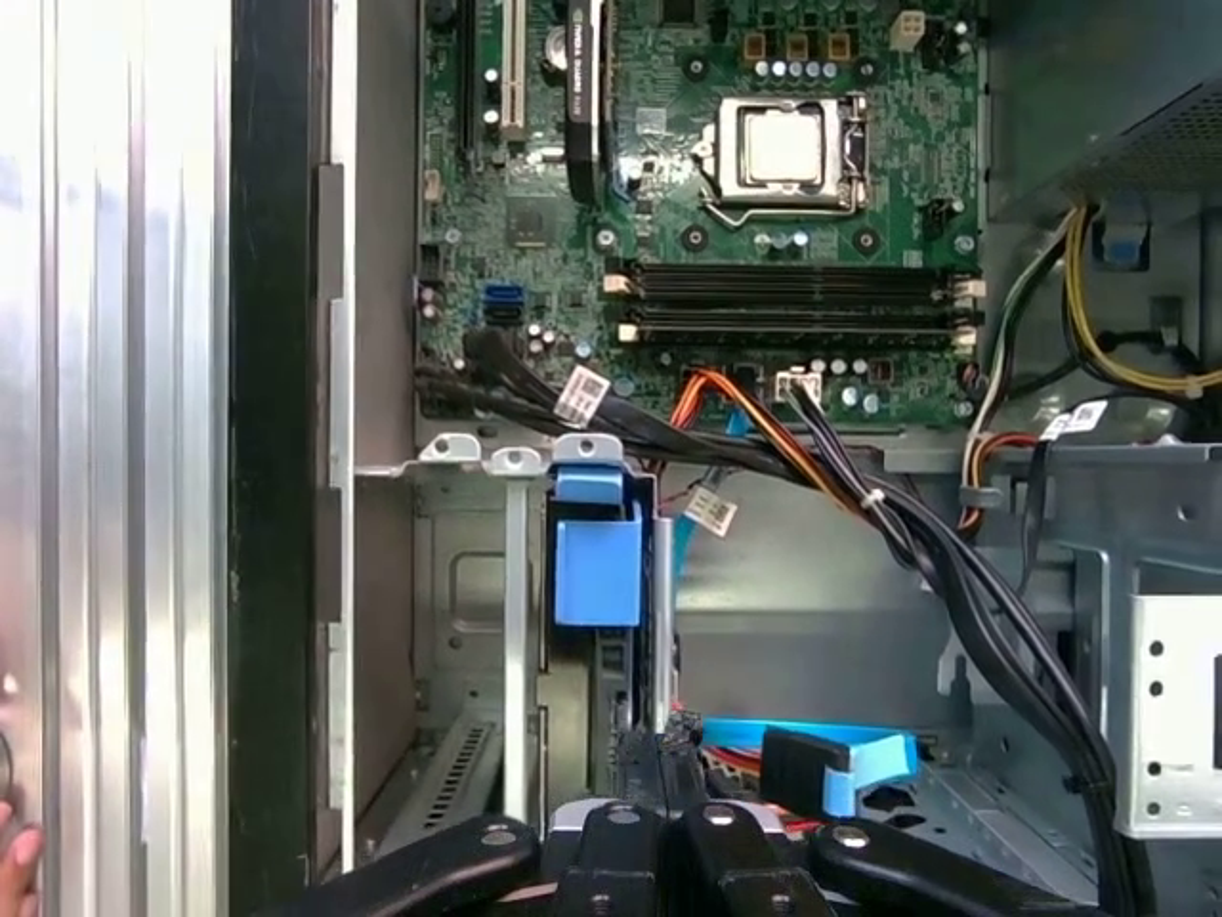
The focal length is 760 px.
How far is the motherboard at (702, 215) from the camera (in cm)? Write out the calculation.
Physical size ≈ 24.3 cm
Endpoints: (422, 215), (976, 215)
Size in the image = 976 - 422 = 554 px
Distance = focal length * physical size / size in the image = 760 * 24.3 / 554 = 33.3 cm
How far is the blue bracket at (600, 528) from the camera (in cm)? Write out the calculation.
Physical size ≈ 4.0 cm
Endpoints: (600, 465), (600, 625)
Size in the image = 625 - 465 = 160 px
Distance = focal length * physical size / size in the image = 760 * 4.0 / 160 = 19.0 cm
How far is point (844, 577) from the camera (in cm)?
34.8
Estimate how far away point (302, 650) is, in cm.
17.1
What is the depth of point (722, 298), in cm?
32.2
